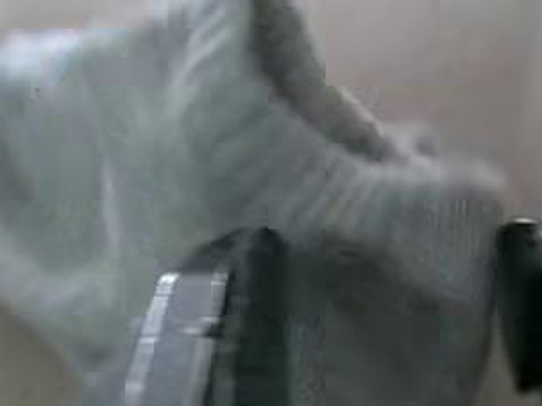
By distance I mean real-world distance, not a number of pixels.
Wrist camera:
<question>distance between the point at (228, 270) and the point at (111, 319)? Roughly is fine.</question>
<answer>Roughly 7 cm.</answer>
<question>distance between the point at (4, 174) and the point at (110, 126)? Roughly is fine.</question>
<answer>Roughly 5 cm.</answer>
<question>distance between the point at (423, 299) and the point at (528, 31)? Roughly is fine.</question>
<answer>Roughly 7 cm.</answer>
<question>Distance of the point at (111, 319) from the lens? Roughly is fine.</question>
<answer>Roughly 14 cm.</answer>
